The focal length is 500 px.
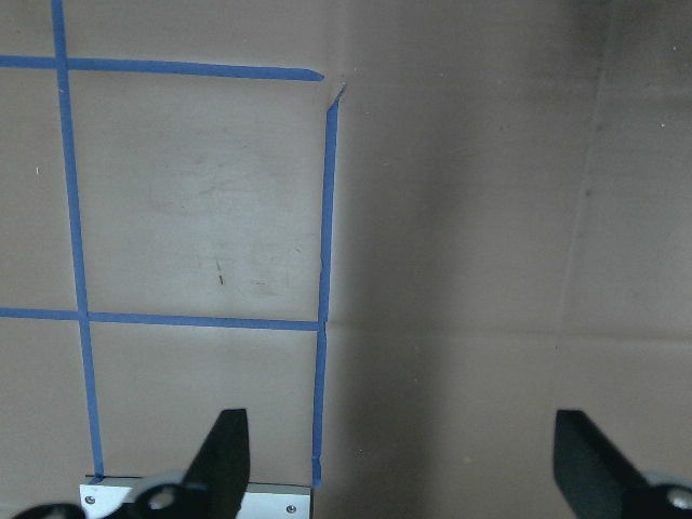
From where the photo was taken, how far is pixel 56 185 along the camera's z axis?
18.32 inches

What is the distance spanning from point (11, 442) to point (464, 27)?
617 mm

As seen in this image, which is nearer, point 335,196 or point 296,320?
point 335,196

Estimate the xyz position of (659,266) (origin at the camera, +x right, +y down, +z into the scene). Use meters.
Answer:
(0.303, 0.005, 0.489)

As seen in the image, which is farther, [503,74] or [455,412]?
[455,412]

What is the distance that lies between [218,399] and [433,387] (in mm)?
223

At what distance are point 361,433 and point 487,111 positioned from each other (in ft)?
1.136

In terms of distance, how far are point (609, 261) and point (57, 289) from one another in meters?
0.539

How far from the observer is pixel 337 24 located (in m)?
0.432

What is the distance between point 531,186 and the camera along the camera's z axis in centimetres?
46.8

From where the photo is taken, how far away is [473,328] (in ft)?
1.653

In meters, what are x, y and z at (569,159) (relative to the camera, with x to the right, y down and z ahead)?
(0.203, -0.094, 0.462)

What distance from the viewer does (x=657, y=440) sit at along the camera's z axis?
0.539 metres

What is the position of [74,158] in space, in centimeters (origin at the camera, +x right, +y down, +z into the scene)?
(-25.2, -9.4, 45.9)

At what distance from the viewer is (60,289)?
491mm

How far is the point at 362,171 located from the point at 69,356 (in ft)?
1.148

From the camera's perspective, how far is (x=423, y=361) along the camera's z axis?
20.21 inches

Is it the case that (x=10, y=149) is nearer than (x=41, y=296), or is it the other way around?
(x=10, y=149)

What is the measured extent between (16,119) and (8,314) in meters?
0.190

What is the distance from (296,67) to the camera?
44.1 cm

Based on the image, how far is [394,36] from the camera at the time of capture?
1.425ft
